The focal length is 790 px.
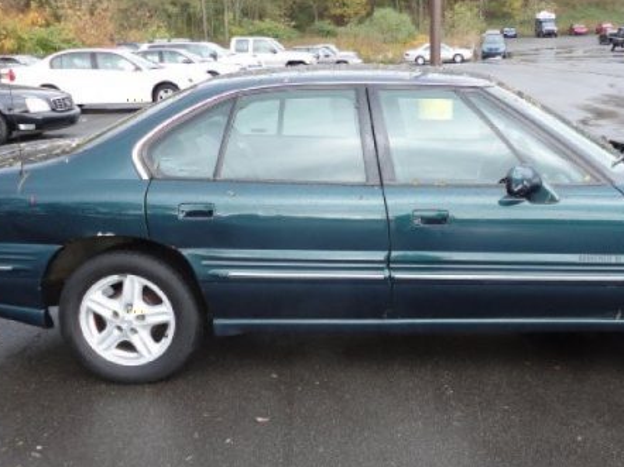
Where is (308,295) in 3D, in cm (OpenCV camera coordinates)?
(-1, 31, 389)

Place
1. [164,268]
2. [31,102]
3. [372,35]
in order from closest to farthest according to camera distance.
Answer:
1. [164,268]
2. [31,102]
3. [372,35]

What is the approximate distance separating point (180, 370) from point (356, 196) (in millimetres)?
1304

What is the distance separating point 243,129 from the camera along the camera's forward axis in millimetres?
4025

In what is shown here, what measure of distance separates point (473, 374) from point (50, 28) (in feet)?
118

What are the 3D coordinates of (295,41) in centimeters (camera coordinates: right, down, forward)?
(-132, -1678, 6953)

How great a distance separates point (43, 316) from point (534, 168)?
8.54 ft

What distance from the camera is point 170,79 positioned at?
1907 cm

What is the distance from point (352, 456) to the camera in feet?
10.9

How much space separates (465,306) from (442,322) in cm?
15

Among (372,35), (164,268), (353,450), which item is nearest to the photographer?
(353,450)

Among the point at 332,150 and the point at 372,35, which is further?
the point at 372,35

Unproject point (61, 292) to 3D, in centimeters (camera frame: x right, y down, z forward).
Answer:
(-126, 30, 418)

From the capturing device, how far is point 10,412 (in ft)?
12.9

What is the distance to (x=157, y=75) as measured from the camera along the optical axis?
1904cm

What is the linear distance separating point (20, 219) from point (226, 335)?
1.16 meters

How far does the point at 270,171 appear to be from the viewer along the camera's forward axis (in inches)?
156

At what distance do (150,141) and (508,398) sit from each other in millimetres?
2186

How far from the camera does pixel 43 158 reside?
4.32m

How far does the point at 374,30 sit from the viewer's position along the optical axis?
54.9m

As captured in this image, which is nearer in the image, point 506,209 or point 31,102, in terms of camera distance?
point 506,209

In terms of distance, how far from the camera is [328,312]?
12.9ft

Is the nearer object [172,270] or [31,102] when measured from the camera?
[172,270]
